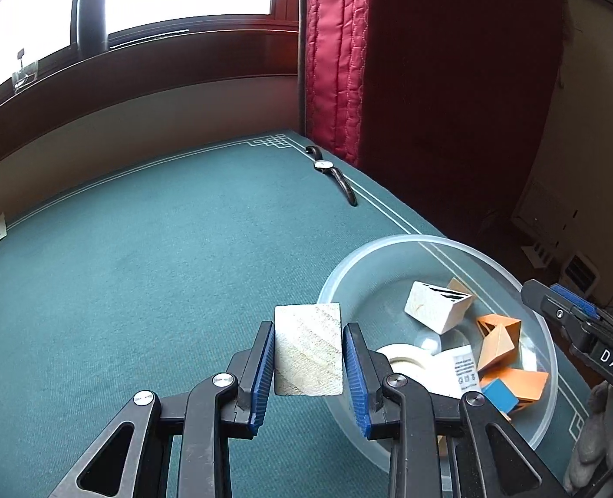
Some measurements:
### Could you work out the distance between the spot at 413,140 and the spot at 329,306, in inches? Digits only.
17.5

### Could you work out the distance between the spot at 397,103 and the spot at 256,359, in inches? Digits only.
17.2

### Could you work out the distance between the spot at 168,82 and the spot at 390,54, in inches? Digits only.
15.8

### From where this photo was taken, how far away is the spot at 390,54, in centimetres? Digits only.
31.5

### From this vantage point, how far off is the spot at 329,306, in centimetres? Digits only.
11.5

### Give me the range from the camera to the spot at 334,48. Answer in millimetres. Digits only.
356

